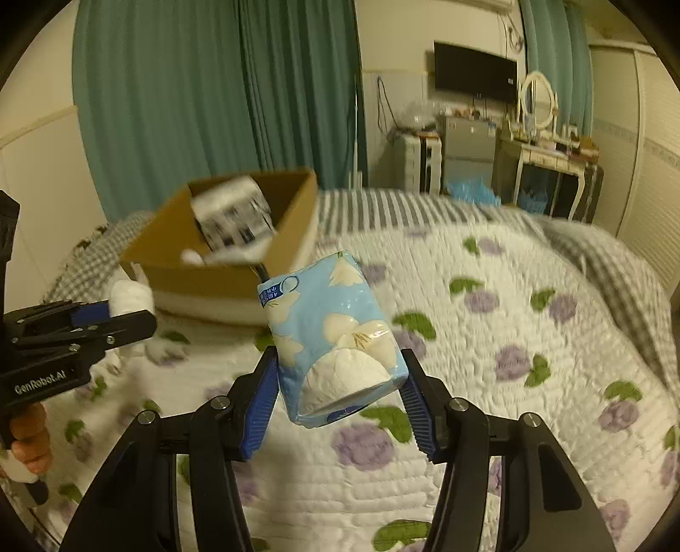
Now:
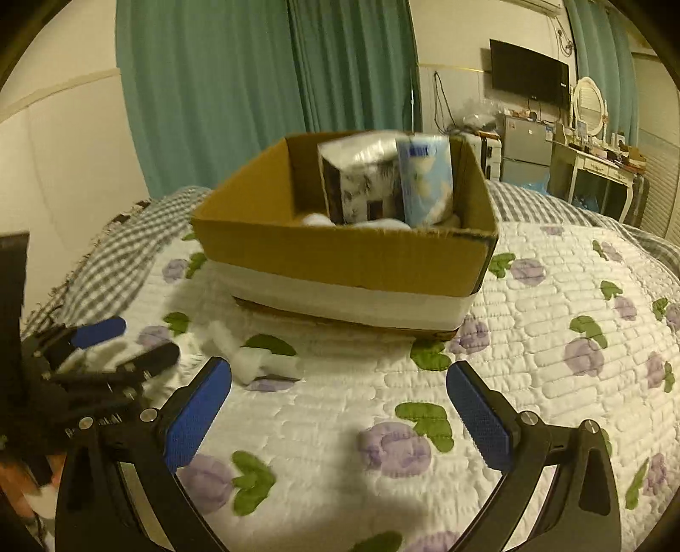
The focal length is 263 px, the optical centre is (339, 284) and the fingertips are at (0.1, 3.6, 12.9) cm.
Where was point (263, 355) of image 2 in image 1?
[166, 343]
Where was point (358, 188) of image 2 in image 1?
[213, 232]
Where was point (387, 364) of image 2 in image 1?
[238, 348]
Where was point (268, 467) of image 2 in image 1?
[160, 408]
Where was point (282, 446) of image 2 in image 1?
[172, 398]
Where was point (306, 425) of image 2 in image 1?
[186, 386]
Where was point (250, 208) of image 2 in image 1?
[162, 244]
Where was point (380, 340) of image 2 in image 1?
[235, 332]
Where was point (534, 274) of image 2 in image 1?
[375, 276]
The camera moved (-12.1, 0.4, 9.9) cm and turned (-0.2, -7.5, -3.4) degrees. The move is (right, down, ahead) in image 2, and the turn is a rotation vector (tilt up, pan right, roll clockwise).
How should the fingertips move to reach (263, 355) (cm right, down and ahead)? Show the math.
Same point in image 1: (166, 343)
Lens distortion: too large to triangulate
Estimated depth ≈ 19.6 cm
Right of the camera ≈ -6.0 cm
Down from the camera ≈ 5.6 cm
From the fingertips = (right, down, depth) − fingertips = (-6.0, 5.6, 19.6) − (0.1, 3.6, 12.9) = (-6.1, 2.0, 6.7) cm
Between the fingers? no
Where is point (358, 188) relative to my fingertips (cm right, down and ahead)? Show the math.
Same point in image 1: (213, 232)
Lens distortion: too large to triangulate
Estimated depth ≈ 19.6 cm
Right of the camera ≈ 1.5 cm
Down from the camera ≈ -7.5 cm
From the fingertips = (right, down, depth) − fingertips = (1.5, -7.5, 19.6) − (0.1, 3.6, 12.9) = (1.4, -11.1, 6.7) cm
Between the fingers? no
